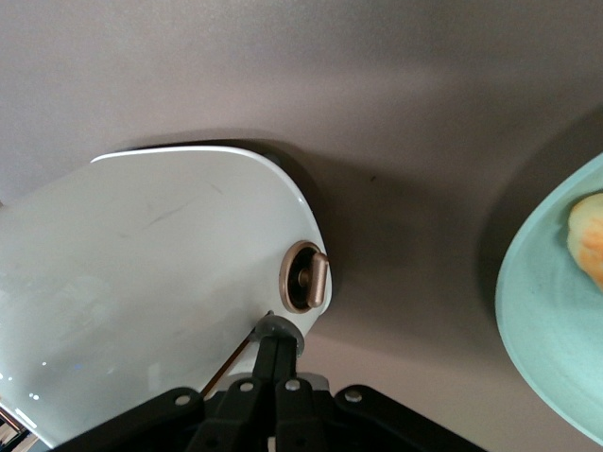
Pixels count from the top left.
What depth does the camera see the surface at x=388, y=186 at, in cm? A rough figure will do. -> approximately 19 cm
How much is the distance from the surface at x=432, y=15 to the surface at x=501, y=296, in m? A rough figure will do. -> approximately 0.12 m
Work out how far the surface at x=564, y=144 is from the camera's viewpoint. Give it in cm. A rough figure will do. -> approximately 14 cm
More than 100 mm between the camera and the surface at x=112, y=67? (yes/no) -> yes
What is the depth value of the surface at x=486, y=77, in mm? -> approximately 142 mm
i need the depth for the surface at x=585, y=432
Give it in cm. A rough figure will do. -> approximately 18 cm
